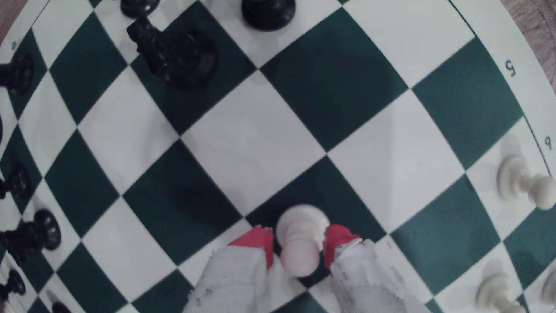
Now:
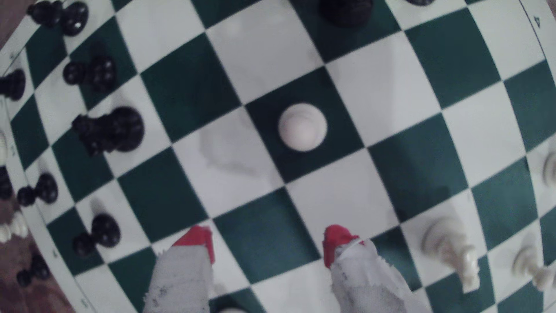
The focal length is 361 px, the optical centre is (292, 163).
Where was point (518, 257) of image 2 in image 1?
[481, 289]
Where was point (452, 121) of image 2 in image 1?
[344, 160]
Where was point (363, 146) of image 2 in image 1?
[240, 215]
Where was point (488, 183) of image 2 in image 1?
[416, 219]
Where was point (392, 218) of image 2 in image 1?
[297, 283]
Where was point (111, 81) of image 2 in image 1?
[23, 185]
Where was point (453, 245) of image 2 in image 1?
out of view
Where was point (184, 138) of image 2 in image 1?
[85, 231]
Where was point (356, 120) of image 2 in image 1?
[225, 189]
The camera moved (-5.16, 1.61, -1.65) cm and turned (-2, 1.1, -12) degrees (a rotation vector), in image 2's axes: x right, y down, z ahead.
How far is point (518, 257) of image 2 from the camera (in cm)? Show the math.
Match in image 1: (481, 289)
Lens distortion: too large to triangulate
Depth by eye ≈ 14.1 cm
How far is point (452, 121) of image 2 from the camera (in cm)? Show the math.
Match in image 1: (344, 160)
Lens distortion: too large to triangulate
Depth by eye ≈ 13.5 cm
